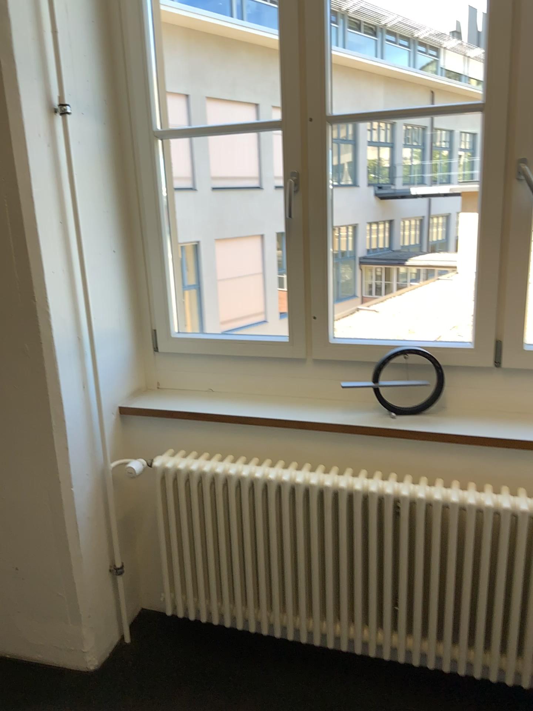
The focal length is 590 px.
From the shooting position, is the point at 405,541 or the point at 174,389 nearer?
the point at 405,541

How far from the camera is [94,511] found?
210 centimetres

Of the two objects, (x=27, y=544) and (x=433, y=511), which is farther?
(x=27, y=544)

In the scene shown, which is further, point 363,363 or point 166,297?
point 166,297

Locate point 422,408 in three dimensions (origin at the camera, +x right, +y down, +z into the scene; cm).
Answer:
(53, 20, 199)

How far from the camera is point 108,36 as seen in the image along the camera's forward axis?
204cm

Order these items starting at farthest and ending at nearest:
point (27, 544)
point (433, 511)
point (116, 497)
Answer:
1. point (116, 497)
2. point (27, 544)
3. point (433, 511)

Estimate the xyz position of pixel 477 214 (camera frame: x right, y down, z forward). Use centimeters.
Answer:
(65, -41, 182)

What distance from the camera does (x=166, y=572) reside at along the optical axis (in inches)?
88.0

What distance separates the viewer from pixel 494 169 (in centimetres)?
177

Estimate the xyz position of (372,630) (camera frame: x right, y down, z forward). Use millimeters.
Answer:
(362, 959, 2008)

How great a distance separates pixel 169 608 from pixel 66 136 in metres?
1.73

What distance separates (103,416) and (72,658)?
85 centimetres

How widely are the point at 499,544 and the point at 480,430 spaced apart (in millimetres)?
328

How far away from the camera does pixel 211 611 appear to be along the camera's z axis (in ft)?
6.93

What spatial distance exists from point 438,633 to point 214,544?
2.70 ft

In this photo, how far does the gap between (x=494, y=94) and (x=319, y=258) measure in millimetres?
708

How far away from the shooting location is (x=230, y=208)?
16.0 feet

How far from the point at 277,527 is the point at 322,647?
55 centimetres

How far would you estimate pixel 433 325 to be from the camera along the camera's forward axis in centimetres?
199

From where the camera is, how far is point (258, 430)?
2049 millimetres

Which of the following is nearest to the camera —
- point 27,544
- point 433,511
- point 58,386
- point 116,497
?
point 433,511

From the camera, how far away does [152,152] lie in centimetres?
211
